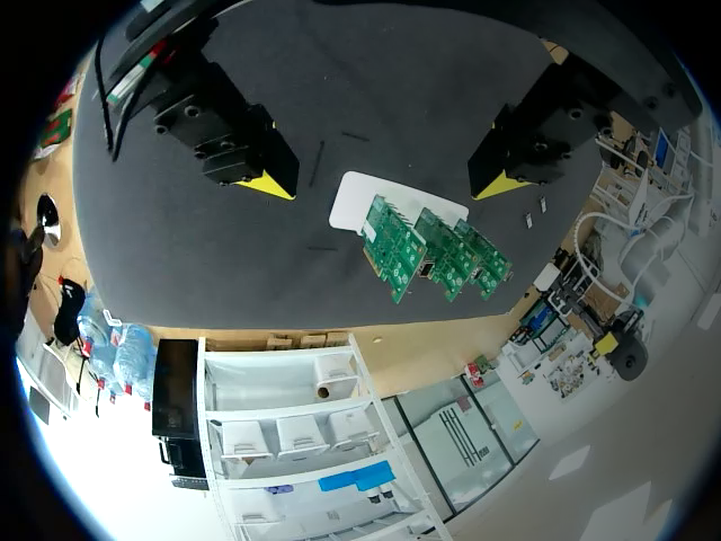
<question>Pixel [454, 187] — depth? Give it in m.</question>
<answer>about 0.339 metres</answer>
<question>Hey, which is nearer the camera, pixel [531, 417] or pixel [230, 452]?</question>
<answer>pixel [230, 452]</answer>
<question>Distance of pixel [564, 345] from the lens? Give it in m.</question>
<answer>about 2.884 metres</answer>
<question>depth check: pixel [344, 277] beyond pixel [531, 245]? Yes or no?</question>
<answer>no</answer>
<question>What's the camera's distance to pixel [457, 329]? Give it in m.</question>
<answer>about 2.488 metres</answer>
